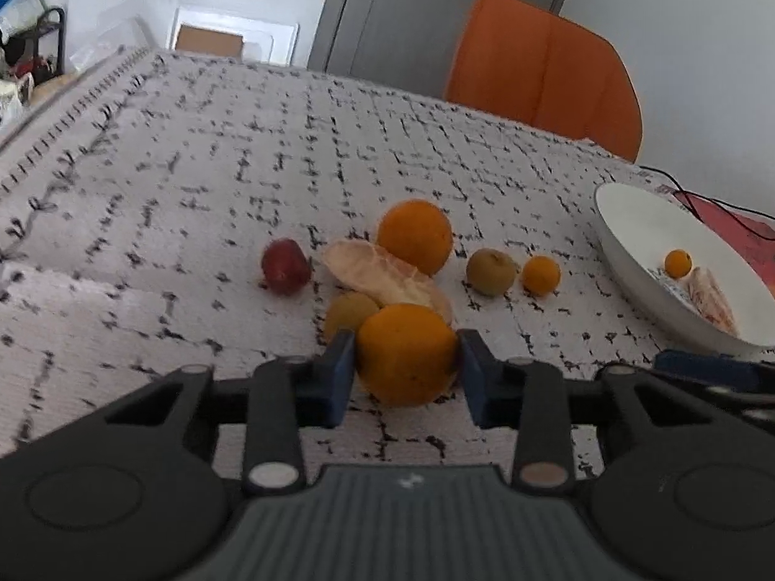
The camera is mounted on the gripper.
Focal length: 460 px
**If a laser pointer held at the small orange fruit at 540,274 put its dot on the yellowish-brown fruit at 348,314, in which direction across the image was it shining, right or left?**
left

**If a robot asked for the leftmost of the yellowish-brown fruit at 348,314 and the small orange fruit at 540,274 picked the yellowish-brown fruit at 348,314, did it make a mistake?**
no

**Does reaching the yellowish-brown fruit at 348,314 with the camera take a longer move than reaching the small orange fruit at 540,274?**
no

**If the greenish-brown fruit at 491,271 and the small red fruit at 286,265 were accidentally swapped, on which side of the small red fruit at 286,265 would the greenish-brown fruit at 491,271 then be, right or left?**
left

